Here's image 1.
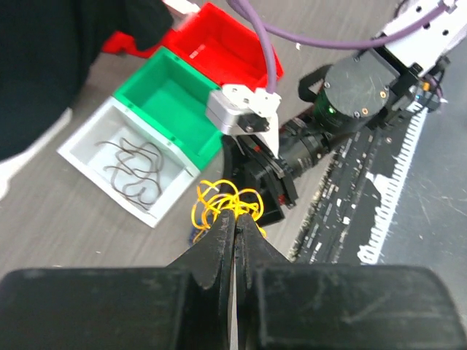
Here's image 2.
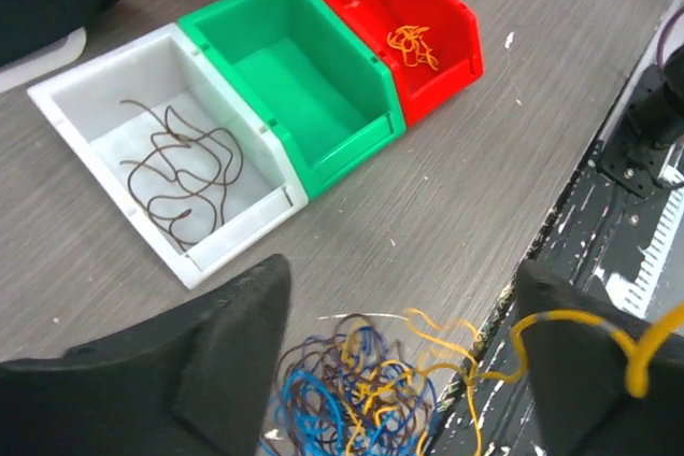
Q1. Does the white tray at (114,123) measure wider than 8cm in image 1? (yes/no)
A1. Yes

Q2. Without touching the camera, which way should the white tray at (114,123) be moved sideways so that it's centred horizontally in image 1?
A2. Right

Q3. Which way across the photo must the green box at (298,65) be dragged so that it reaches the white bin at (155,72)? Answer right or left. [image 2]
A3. Left

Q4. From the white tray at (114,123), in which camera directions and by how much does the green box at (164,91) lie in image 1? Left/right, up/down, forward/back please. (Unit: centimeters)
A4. Right by 7cm, up by 7cm, forward by 5cm

